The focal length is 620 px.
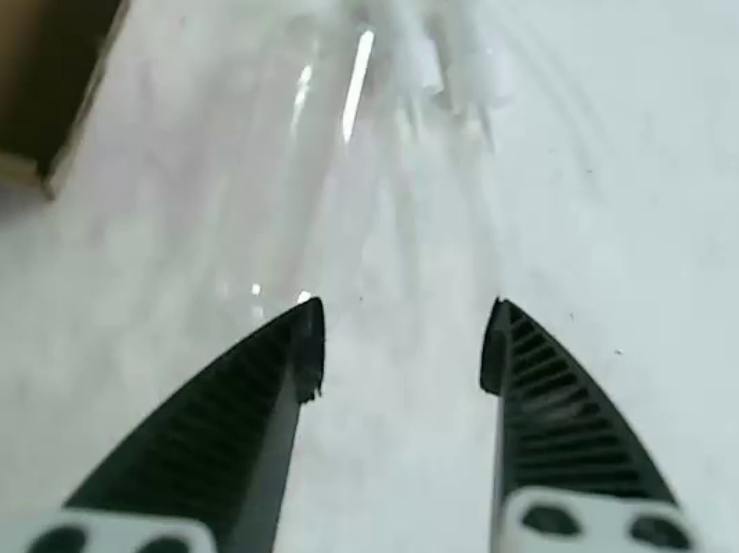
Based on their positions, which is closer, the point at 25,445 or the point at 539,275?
the point at 25,445

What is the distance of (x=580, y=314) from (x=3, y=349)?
20.9 centimetres

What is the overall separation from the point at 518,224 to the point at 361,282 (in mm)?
74

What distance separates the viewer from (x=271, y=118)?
0.725 feet

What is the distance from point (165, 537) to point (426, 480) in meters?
0.164

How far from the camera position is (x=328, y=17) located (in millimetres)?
232

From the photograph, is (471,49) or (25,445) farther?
(471,49)

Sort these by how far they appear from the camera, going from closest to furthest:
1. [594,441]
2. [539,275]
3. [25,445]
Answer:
1. [594,441]
2. [25,445]
3. [539,275]

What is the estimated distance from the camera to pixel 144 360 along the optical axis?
0.197 meters

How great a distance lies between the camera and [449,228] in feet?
0.799

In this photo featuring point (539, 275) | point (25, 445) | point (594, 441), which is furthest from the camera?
point (539, 275)

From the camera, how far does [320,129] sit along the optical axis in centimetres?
22.7

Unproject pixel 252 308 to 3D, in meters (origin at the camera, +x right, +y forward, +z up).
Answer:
(-0.039, 0.212, -0.011)

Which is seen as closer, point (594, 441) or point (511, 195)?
point (594, 441)

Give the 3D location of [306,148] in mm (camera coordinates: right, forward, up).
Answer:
(-23, 225, 46)

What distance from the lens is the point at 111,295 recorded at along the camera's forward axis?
196mm

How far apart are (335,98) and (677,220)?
0.173 metres

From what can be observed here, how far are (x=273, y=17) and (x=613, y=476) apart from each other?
0.195 metres

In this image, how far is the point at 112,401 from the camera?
193 millimetres

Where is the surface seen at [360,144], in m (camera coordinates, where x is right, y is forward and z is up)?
(-0.003, 0.232, 0.049)

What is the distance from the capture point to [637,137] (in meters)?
0.289

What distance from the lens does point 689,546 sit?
0.076m

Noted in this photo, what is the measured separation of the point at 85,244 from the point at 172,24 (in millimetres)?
81
